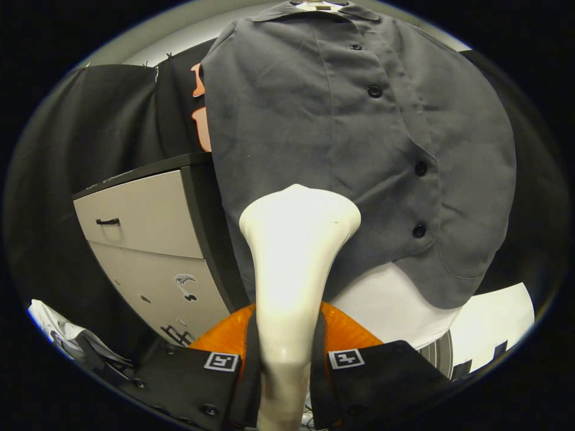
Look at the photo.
Say the depth of the drawer cabinet at (148, 239). Report lengths in inches. No need to be exact. Spell it out.
twelve inches
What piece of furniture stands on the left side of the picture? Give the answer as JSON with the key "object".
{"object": "cabinet with a drawer"}
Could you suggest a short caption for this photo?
Robot gripper facing a hanging grey shirt
How far does the hanging grey shirt at (352, 149) lie from the point of view of this shot? Report lengths in inches. No need to be exact. Spell it out.
seven inches
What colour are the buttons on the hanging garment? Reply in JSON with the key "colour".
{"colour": "black"}
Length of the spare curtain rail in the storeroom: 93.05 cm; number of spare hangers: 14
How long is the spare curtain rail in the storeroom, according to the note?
93.05 cm
